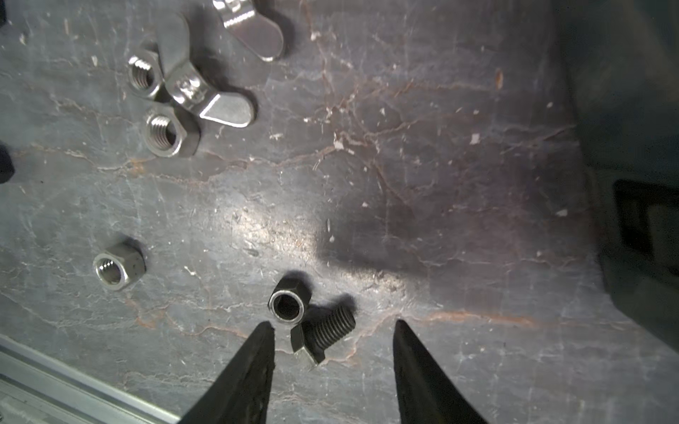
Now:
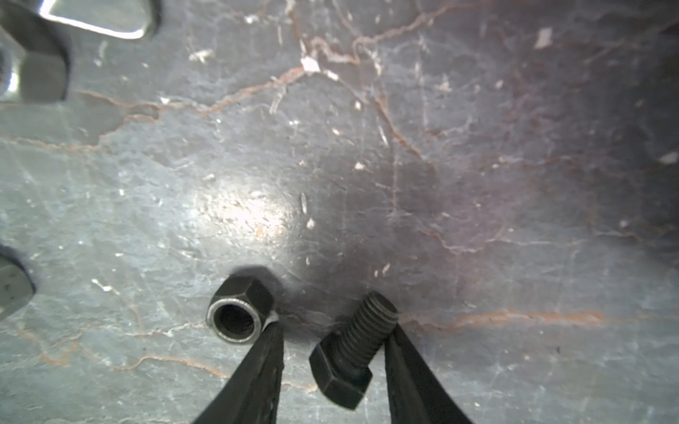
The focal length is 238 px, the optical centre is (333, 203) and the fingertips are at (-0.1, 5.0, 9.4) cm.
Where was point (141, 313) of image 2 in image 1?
[212, 293]
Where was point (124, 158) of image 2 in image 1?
[221, 190]
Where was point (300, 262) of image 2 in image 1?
[323, 264]
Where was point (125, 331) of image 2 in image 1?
[198, 305]
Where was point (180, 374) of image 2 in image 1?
[231, 342]
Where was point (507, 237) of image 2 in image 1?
[461, 257]
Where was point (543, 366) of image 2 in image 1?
[495, 357]
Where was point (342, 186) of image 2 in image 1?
[353, 216]
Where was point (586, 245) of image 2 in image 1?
[515, 267]
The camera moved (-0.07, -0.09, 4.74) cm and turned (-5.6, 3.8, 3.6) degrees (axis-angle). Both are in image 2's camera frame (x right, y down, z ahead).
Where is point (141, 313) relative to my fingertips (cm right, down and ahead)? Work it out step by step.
In image 1: (212, 293)
Lens distortion: small
With the camera's turn undone = (212, 293) rotated by (5.6, -3.8, -3.6) degrees = (201, 278)
Shift in x = 201 − 141 = 60 px
Pixels from centre = 201 − 333 = -132 px
Depth = (focal length × move right − pixels from centre × move ahead) ÷ shift = (238 × (-0.07) − (-132) × 4.74) ÷ 60 = (-16.66 − (-625.68)) ÷ 60 = 609.02 ÷ 60 = 10.2 cm
Right of the camera ≈ -8.2 cm
Down from the camera ≈ 4.4 cm
Offset = (right, down, depth) − fingertips = (-8.2, 4.4, 10.2) − (-0.1, 5.0, 9.4) = (-8.1, -0.6, 0.8) cm
Between the fingers? no
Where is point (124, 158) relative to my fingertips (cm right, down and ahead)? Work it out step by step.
In image 1: (221, 190)
Lens distortion: small
With the camera's turn undone = (221, 190) rotated by (5.6, -3.8, -3.6) degrees = (199, 174)
Shift in x = 199 − 124 = 75 px
Pixels from centre = 199 − 333 = -134 px
Depth = (focal length × move right − pixels from centre × move ahead) ÷ shift = (238 × (-0.07) − (-134) × 4.74) ÷ 75 = (-16.66 − (-635.16)) ÷ 75 = 618.5 ÷ 75 = 8.2 cm
Right of the camera = (x − centre x) × depth ÷ focal length = (124 − 333) × 8.2 ÷ 238 = -7.2 cm
Down from the camera = (y − centre y) × depth ÷ focal length = (158 − 203) × 8.2 ÷ 238 = -1.6 cm
Offset = (right, down, depth) − fingertips = (-7.2, -1.6, 8.2) − (-0.1, 5.0, 9.4) = (-7.1, -6.6, -1.2) cm
Between the fingers? no
